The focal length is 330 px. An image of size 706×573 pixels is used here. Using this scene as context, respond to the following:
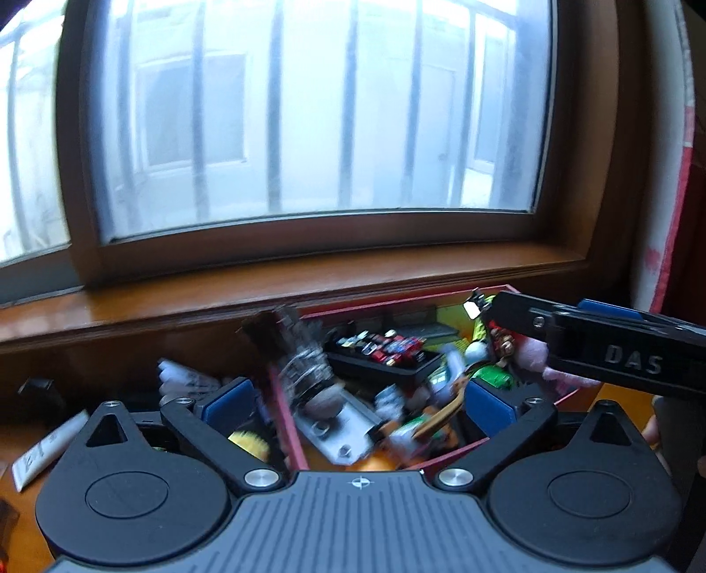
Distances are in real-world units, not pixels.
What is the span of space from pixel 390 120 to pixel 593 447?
0.55 meters

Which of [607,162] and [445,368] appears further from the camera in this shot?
[607,162]

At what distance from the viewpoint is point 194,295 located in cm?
30.4

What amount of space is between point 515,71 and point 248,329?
664mm

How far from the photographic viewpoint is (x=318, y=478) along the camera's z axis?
2.42 inches

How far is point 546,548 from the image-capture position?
0.119 ft

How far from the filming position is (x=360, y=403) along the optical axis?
219mm

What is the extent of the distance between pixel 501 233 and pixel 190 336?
1.544 feet

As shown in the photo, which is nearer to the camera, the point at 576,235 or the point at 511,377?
the point at 511,377

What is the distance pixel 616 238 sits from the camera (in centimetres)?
47.4

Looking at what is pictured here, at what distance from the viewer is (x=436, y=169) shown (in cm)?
56.9

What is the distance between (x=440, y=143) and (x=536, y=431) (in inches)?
22.86

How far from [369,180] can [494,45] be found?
0.39 meters

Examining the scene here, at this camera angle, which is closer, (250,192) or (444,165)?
(250,192)

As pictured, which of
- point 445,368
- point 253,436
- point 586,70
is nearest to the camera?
point 253,436

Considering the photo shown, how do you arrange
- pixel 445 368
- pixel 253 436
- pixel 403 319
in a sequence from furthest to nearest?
pixel 403 319 > pixel 445 368 > pixel 253 436

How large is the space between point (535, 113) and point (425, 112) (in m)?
0.20

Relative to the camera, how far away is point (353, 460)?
0.586 ft

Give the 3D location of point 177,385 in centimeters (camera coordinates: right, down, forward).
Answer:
(-16.4, 7.3, 25.6)

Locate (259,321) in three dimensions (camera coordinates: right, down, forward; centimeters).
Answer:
(-6.5, 1.2, 20.4)

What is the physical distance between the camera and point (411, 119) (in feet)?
1.66

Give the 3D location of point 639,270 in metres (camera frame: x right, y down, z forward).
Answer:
(0.530, -0.061, 0.465)

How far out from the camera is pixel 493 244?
482 millimetres
